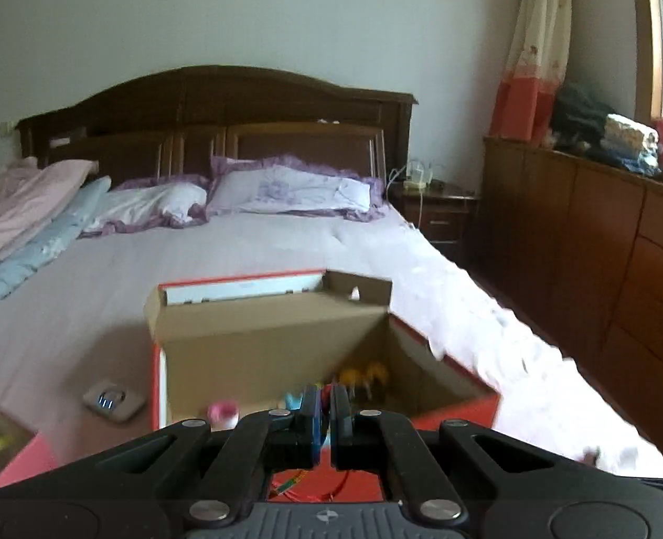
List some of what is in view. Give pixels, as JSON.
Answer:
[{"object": "open red box", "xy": [445, 406]}]

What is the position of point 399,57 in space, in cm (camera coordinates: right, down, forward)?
(36.3, -113.5, 185.4)

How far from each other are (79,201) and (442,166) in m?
1.83

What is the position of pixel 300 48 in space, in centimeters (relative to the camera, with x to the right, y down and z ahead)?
(-15.0, -112.3, 176.0)

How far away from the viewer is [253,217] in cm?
148.7

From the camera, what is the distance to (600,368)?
1.25 metres

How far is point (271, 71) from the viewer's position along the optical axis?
5.738 ft

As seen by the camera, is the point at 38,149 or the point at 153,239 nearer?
the point at 153,239

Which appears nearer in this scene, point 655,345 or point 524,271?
point 655,345

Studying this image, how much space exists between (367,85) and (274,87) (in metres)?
0.48

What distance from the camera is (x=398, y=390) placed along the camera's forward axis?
548mm

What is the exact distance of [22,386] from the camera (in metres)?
0.49

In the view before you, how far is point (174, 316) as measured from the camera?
0.54 meters

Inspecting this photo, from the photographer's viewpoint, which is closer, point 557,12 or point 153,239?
point 153,239

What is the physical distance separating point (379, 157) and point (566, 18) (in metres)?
1.38

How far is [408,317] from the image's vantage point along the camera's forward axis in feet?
2.59

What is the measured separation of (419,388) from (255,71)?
5.741 feet

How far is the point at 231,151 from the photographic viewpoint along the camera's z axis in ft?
5.83
